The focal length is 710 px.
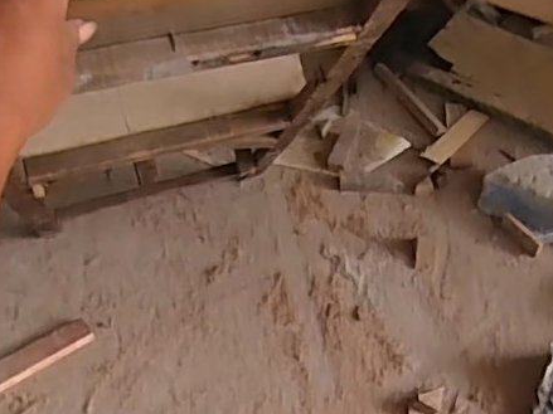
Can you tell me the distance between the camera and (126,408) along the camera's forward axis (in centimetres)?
91.0

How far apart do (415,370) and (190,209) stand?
1.441ft

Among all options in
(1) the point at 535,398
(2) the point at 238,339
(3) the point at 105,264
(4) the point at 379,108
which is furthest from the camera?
(4) the point at 379,108

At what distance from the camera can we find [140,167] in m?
1.024

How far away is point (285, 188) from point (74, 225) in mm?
334

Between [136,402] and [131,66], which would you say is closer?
[131,66]

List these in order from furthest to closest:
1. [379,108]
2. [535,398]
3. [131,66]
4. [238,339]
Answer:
[379,108] > [238,339] > [535,398] > [131,66]

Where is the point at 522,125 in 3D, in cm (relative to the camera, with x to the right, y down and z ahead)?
(42.7, -14.2, 120.6)

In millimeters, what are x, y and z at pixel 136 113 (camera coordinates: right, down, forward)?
(-145, -97, 747)

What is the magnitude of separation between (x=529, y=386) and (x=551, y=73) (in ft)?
1.945

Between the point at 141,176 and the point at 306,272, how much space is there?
0.275 m

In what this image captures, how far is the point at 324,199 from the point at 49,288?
17.00 inches

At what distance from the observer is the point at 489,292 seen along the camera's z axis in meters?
0.996

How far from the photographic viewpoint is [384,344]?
3.114 feet

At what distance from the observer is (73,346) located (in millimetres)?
965

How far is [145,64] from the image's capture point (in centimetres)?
49.9

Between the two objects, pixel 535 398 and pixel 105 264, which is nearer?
pixel 535 398

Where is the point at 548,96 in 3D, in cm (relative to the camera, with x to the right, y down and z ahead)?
(47.5, -19.3, 120.8)

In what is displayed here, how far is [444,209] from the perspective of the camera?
1101 mm

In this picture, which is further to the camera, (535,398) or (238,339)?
(238,339)

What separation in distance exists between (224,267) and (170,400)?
217 mm

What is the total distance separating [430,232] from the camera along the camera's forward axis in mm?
1072

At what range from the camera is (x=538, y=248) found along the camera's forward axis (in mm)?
1035
